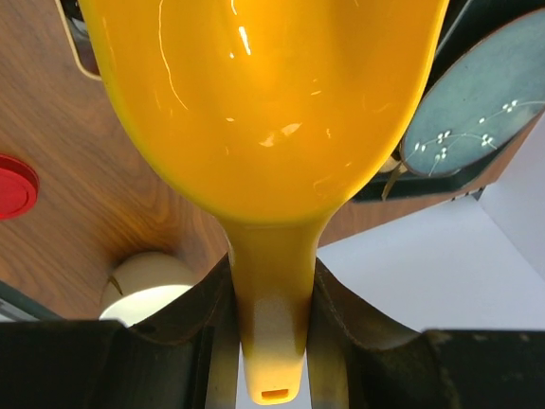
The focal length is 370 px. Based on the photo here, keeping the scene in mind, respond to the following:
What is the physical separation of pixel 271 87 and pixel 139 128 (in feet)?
0.09

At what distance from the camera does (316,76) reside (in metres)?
0.07

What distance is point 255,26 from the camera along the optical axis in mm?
71

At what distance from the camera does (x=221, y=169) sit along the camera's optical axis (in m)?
0.08

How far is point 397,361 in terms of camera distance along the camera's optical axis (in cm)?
4.2

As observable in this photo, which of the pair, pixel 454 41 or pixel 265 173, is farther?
pixel 454 41

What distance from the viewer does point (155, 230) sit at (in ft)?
1.34

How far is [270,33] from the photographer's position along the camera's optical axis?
7.1cm

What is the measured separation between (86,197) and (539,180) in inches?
24.14

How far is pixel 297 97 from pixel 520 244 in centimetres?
69.7

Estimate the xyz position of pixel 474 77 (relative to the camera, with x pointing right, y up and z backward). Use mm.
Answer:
(210, 132, -384)

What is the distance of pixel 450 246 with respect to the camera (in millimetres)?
644

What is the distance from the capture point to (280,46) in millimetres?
72

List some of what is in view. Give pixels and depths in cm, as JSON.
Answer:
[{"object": "scoop", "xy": [269, 104], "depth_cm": 7.7}]

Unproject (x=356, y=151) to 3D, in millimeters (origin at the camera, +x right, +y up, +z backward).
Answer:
(18, 12, -81)

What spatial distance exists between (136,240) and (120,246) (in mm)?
18

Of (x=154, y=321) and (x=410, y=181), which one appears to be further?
(x=410, y=181)

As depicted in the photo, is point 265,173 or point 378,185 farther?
point 378,185
